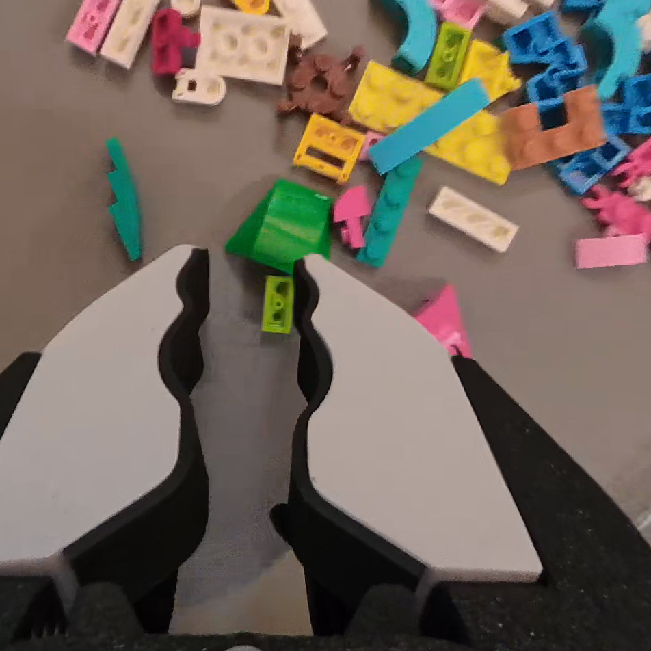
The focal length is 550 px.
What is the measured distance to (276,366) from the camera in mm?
162

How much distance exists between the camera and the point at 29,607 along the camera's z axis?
0.056 meters

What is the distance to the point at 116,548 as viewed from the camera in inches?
2.49

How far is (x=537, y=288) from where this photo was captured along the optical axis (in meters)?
0.170

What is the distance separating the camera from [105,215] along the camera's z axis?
5.83 inches

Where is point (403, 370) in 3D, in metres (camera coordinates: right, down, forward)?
(0.012, 0.007, 0.094)

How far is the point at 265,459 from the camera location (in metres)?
0.166

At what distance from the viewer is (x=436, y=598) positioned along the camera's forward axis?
66mm

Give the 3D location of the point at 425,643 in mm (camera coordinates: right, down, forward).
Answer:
(9, 30, 56)

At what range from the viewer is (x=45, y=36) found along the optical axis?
0.454ft

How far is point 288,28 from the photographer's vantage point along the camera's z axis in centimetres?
14.0
